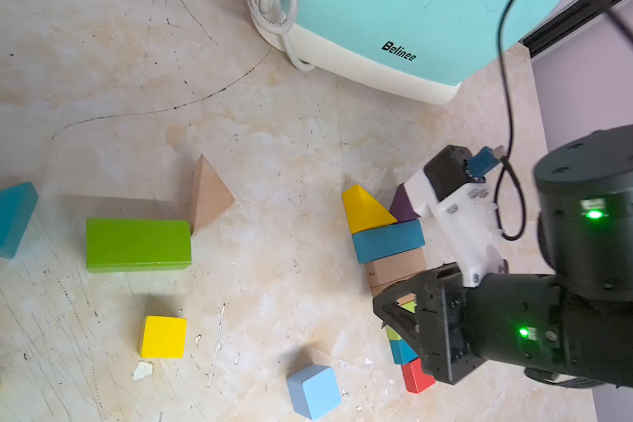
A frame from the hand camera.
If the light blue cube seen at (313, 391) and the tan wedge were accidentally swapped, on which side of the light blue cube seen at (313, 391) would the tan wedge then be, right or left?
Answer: Right.
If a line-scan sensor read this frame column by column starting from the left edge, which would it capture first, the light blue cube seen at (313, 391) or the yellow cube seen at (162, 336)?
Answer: The yellow cube.
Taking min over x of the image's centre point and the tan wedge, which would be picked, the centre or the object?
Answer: The object.
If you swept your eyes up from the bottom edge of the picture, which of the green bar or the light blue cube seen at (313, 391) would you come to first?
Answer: The light blue cube.
